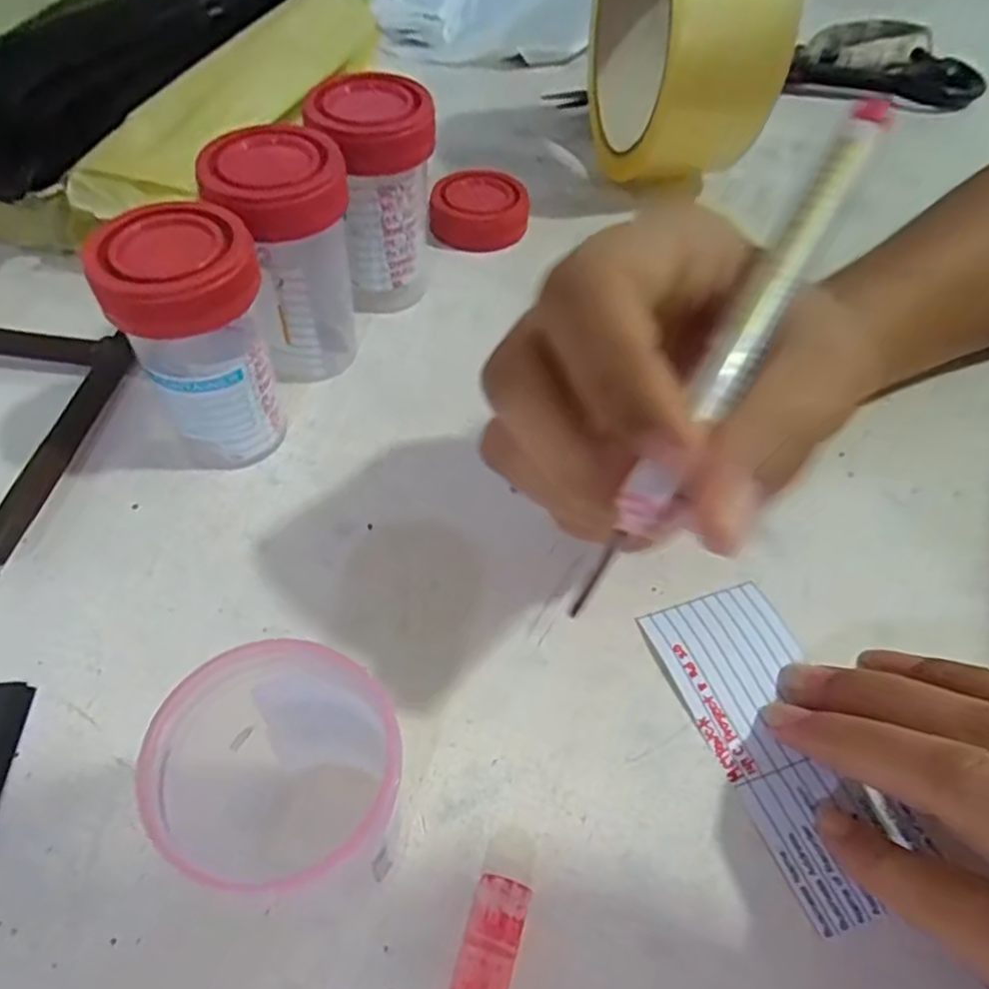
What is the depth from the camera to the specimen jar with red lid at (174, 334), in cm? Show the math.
Opposite edges: (142, 206), (267, 457)
Real span parallel to the image plane ≈ 8.4 cm
Span in the image = √((267 - 142)² + (457 - 206)²) = 280 px
Focal length ≈ 650 px
Depth = focal length · real span / span in the image = 650 · 8.4 / 280 = 19.5 cm
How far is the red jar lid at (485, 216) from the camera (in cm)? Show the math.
Opposite edges: (428, 211), (530, 211)
Real span parallel to the image plane ≈ 4.5 cm
Span in the image = 530 - 428 = 102 px
Depth = focal length · real span / span in the image = 650 · 4.5 / 102 = 28.7 cm
